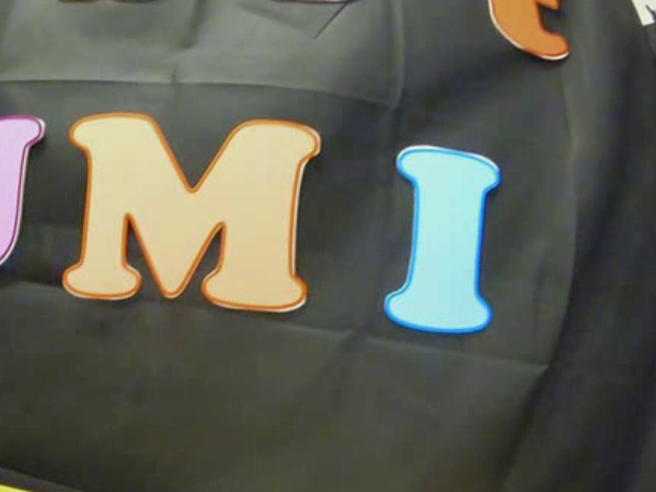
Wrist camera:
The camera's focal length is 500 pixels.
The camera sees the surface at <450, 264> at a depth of 71.1 centimeters.
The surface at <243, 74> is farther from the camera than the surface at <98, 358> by 10.2 centimeters.
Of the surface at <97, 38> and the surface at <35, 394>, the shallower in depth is the surface at <35, 394>.
